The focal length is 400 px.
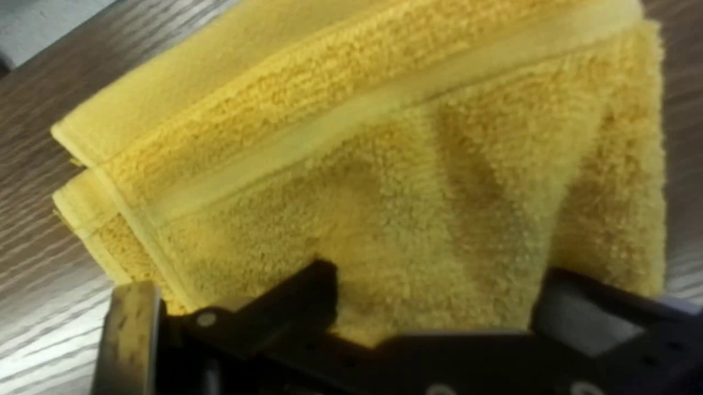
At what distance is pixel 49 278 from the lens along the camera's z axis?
0.512 ft

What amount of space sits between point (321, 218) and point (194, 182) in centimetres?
4.2

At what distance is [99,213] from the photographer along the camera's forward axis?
135 mm

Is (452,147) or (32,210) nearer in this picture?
(452,147)

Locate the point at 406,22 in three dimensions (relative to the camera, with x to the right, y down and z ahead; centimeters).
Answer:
(1.5, -4.8, 10.9)

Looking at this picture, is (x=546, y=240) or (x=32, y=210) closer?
(x=546, y=240)

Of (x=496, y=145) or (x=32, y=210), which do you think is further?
(x=32, y=210)

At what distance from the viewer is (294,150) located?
0.122 m

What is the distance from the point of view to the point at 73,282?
0.156 metres

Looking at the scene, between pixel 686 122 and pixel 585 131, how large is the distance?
3.1 cm

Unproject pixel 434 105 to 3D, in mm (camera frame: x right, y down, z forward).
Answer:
(23, -26, 114)

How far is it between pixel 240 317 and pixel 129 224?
0.061m

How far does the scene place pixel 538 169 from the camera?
0.116 m

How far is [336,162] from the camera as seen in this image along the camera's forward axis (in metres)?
0.122

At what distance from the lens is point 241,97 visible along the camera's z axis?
0.117 metres

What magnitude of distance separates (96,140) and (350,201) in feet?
0.273

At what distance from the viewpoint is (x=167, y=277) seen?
0.140 metres

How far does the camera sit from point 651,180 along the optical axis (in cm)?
11.3

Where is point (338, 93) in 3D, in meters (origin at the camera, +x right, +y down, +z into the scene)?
(-0.004, -0.030, 0.116)

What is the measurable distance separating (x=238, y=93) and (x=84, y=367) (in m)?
0.139

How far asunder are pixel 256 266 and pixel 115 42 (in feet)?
0.275
